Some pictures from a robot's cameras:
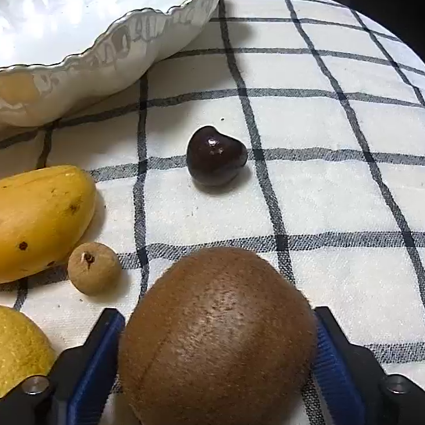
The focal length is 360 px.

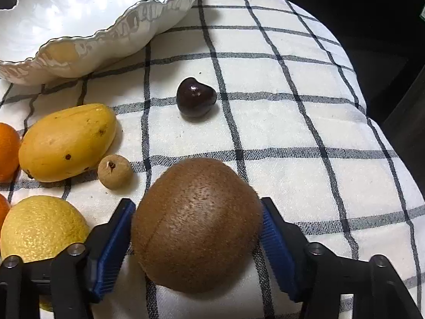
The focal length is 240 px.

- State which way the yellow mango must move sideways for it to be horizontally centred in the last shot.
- right
